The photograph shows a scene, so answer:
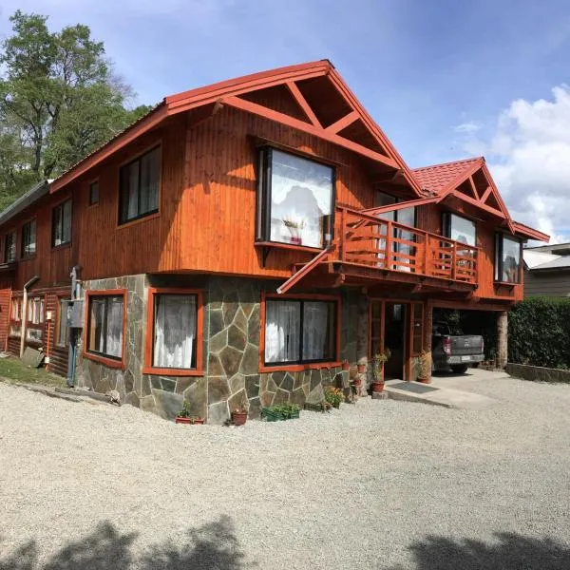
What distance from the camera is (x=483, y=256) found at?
17.4m

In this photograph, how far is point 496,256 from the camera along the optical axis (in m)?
18.1

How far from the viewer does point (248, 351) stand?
32.2ft

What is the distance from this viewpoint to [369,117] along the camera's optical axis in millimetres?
11211

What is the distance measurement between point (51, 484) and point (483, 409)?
913cm

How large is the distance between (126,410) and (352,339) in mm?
5533

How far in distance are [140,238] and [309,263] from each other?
3.47 metres

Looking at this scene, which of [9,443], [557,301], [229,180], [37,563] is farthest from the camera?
[557,301]

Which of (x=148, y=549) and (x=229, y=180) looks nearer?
(x=148, y=549)

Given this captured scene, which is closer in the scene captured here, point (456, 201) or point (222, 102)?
point (222, 102)

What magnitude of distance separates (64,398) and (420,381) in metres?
9.44

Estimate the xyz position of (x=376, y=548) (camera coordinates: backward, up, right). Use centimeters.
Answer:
(-465, -248, 86)

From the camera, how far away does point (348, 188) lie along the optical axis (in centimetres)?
1177

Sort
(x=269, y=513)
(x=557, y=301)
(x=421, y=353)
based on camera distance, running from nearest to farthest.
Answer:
(x=269, y=513) → (x=421, y=353) → (x=557, y=301)

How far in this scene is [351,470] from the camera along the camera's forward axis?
6.93 meters

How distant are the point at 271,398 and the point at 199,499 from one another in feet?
14.9

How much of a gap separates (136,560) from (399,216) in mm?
11373

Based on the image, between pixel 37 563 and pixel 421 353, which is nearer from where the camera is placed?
pixel 37 563

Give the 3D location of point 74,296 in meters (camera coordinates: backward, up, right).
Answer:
(-12.74, -0.31, -5.41)

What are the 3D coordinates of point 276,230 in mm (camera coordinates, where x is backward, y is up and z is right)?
(-9930, 1095, -162)

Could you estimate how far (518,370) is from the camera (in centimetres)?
1727

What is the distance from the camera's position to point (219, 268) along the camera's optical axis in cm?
917

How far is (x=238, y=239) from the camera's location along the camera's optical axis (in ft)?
31.1
